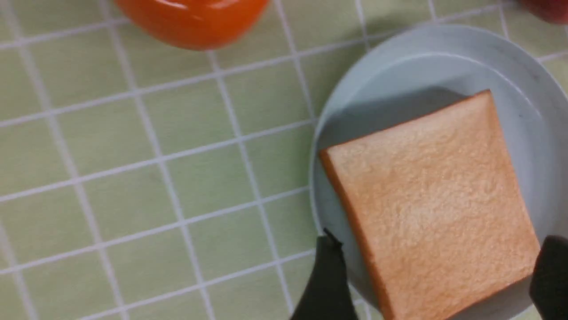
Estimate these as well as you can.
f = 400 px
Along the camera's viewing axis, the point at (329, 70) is 10 in out.
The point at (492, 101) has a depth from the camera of 10 in.
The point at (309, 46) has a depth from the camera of 10 in.
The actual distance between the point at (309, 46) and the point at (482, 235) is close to 6 in.
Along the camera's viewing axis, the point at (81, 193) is 9 in out.
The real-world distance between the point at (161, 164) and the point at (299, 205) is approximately 4 in.
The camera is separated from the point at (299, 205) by 10 in.
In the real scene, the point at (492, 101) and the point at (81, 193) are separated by 10 in, point to point.
